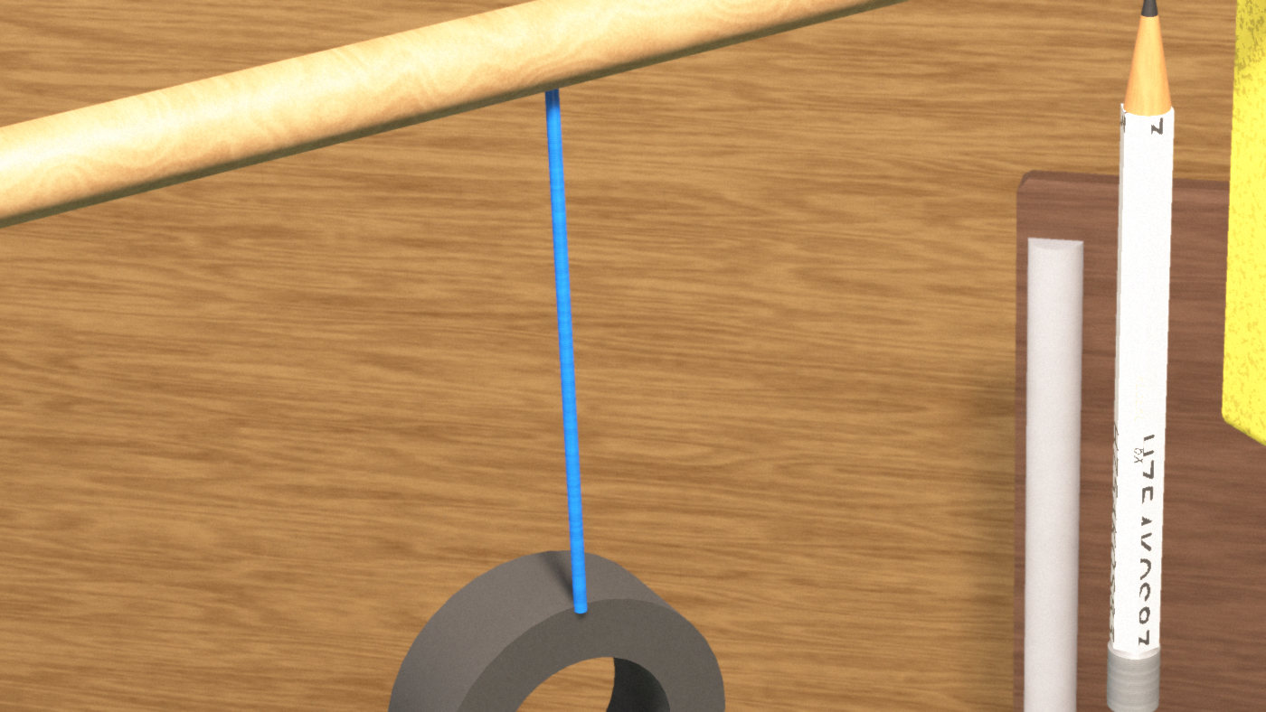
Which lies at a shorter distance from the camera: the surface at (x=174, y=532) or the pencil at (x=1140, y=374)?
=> pencil at (x=1140, y=374)
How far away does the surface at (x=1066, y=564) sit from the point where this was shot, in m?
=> 1.82
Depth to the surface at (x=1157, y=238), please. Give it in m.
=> 0.58
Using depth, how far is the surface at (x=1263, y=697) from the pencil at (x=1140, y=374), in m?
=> 1.28
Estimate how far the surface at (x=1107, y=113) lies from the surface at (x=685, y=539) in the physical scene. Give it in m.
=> 0.48
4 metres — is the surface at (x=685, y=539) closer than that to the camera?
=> Yep.
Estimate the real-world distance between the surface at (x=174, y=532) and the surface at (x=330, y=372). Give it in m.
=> 0.21
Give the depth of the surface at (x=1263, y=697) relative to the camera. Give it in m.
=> 1.84
